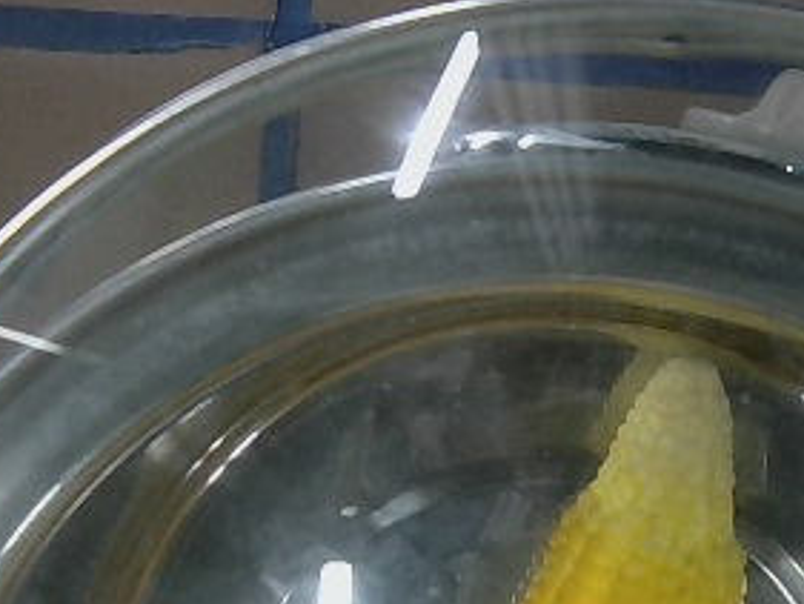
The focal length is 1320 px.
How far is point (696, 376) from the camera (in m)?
0.25
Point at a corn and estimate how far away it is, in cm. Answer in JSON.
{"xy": [622, 596], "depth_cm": 23.8}
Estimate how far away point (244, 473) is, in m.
0.27
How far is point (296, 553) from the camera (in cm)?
28.4
